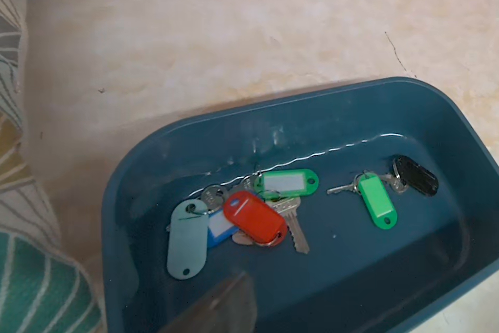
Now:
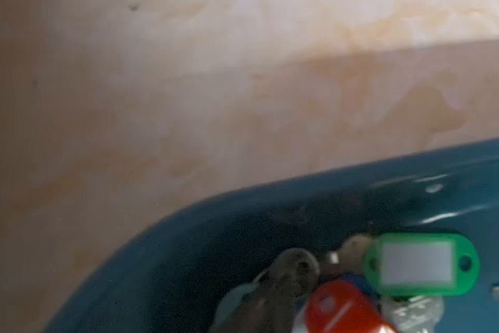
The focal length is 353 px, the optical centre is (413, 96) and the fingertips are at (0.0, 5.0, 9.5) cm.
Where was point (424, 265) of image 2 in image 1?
[288, 183]
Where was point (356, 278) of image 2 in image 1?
[250, 192]
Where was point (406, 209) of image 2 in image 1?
[275, 156]
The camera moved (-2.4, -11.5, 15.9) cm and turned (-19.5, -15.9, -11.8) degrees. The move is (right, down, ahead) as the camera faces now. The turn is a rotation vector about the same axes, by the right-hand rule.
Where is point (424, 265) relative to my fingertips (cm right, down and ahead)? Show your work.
In image 1: (288, 183)
Lens distortion: small
Without the rotation = (288, 183) rotated by (19.5, 15.9, 11.8) degrees = (390, 44)
Parallax in y = 44 - 265 = -221 px
Pixels from centre = 44 - 96 = -52 px
Depth = (focal length × move down - pixels from centre × move ahead) / parallax = (353 × (-11.5) - (-52) × 15.9) / (-221) = (-4059.5 - (-826.8)) / (-221) = -3232.7 / (-221) = 14.6 cm
Right of the camera ≈ 0.5 cm
Down from the camera ≈ 6.5 cm
Offset = (right, down, depth) - fingertips = (0.5, 6.5, 14.6) - (0.0, 5.0, 9.5) = (0.5, 1.5, 5.1) cm
Between the fingers? no
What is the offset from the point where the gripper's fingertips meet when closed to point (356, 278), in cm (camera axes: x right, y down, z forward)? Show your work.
In image 1: (250, 192)
Lens distortion: small
Without the rotation = (250, 192) rotated by (19.5, 15.9, 11.8) degrees = (357, 45)
Parallax in y = 45 - 278 = -233 px
Pixels from centre = 45 - 96 = -51 px
Depth = (focal length × move down - pixels from centre × move ahead) / parallax = (353 × (-11.5) - (-51) × 15.9) / (-233) = (-4059.5 - (-810.9)) / (-233) = -3248.6 / (-233) = 13.9 cm
Right of the camera ≈ -2.3 cm
Down from the camera ≈ 6.7 cm
Offset = (right, down, depth) - fingertips = (-2.3, 6.7, 13.9) - (0.0, 5.0, 9.5) = (-2.3, 1.7, 4.4) cm
Between the fingers? no
